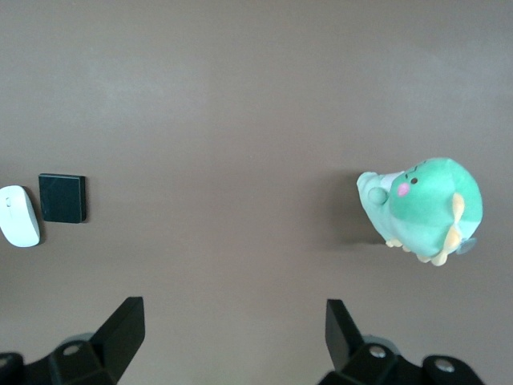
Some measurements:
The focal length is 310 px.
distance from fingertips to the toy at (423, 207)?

11.4 in

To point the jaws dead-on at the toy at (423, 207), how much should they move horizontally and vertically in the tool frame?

8.2 in to the right, then 0.8 in up

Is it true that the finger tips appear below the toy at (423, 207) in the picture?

yes

